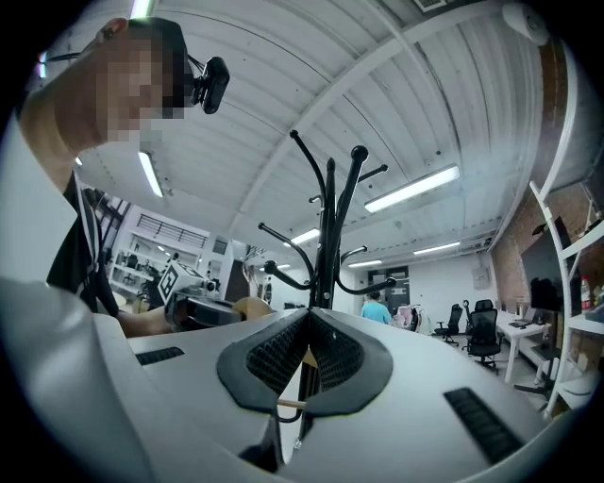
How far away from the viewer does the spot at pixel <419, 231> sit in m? 2.98 m.
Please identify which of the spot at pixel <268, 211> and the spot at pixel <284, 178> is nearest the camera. The spot at pixel <284, 178>.
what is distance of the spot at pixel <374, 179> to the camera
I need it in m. 1.84 m.
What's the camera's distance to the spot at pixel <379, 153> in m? 1.43 m.
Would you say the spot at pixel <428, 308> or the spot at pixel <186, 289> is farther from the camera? The spot at pixel <428, 308>.
